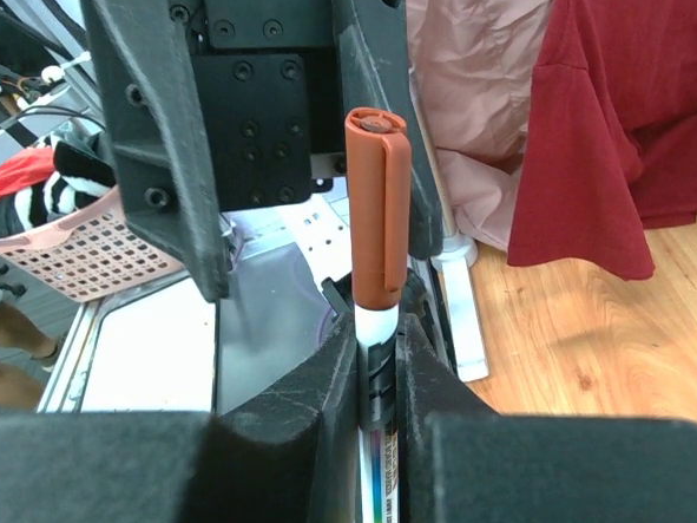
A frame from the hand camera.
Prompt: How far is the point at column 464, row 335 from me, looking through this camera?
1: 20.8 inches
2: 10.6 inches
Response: 1

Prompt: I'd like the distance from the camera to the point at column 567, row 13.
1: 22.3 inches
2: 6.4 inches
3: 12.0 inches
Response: 3

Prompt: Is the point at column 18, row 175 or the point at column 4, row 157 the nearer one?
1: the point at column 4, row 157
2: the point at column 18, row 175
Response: 1

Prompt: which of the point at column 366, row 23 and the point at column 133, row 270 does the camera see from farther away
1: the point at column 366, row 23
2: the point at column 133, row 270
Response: 2

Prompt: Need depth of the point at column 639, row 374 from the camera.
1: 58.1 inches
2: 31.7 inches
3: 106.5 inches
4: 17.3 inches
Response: 4

